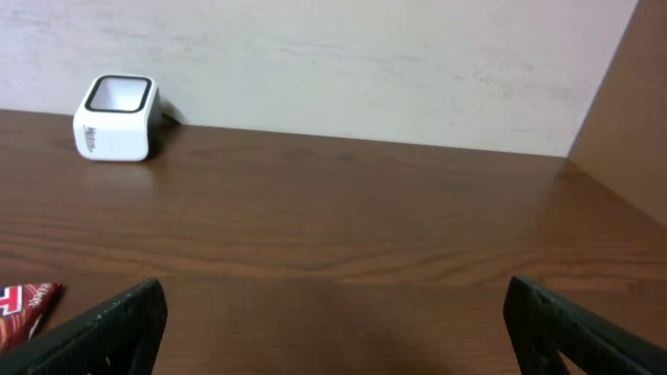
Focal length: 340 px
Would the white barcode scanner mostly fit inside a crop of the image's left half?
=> Yes
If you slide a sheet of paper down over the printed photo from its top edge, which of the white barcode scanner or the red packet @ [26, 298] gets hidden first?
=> The white barcode scanner
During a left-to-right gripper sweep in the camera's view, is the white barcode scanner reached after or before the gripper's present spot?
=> Before
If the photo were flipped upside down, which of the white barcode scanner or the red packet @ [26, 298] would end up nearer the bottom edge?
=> The white barcode scanner
